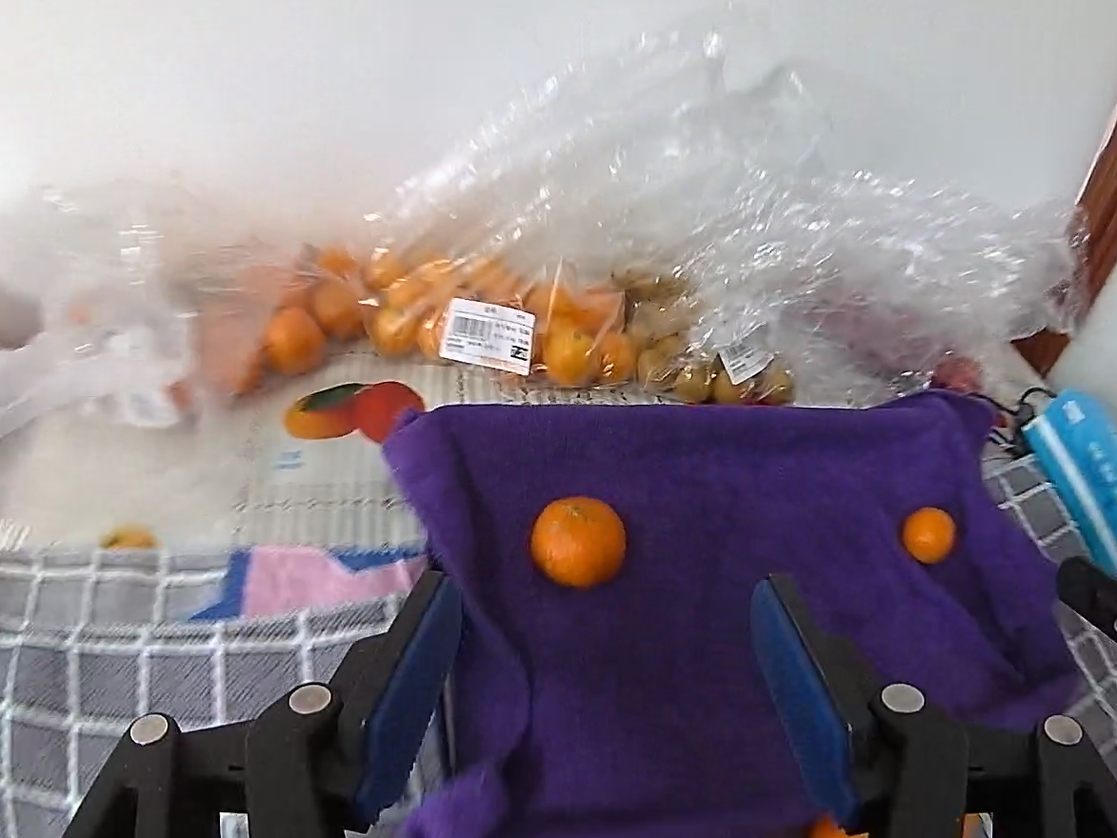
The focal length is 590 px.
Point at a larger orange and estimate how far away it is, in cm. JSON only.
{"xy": [578, 542], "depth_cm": 24.6}
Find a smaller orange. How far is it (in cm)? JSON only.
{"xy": [928, 534], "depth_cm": 29.4}
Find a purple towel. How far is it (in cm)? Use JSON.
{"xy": [712, 629], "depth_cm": 25.8}
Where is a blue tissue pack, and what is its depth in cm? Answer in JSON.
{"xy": [1093, 467], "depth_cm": 33.1}
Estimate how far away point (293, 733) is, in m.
0.062
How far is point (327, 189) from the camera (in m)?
0.338
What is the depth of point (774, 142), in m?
0.340
